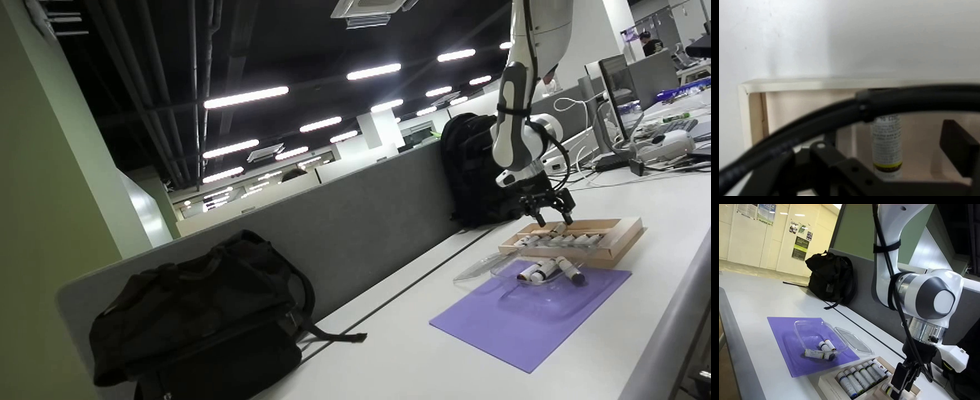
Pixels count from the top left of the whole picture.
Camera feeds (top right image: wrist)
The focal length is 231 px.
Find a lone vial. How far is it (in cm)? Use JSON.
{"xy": [887, 139], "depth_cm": 17.3}
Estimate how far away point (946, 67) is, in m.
0.183
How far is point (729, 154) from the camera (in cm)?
18.9
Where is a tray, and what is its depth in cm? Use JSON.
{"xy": [822, 84], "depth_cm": 16.5}
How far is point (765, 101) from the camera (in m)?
0.182
